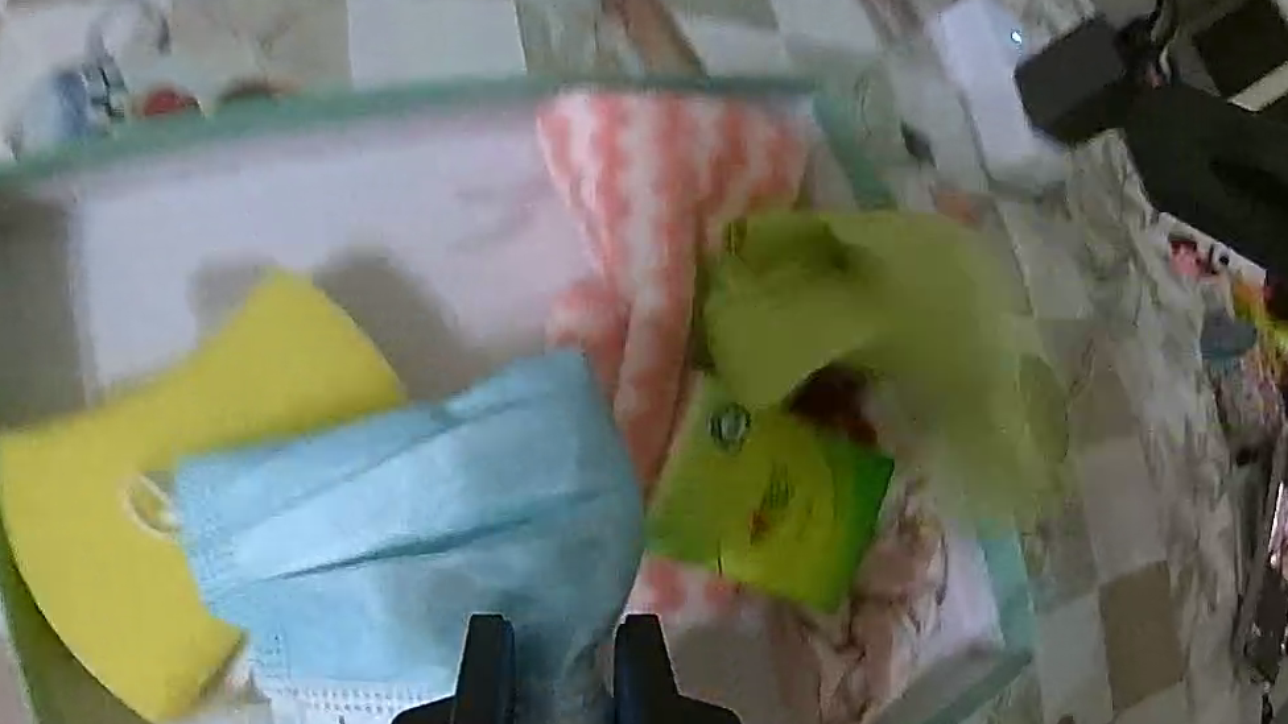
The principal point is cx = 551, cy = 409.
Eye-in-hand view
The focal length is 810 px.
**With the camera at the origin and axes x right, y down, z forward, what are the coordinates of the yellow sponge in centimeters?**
(-6.1, -1.5, 18.1)

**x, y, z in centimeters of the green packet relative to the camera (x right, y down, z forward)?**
(5.6, 1.8, 20.8)

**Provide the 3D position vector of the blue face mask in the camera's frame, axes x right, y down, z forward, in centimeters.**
(-3.3, 1.9, 13.0)

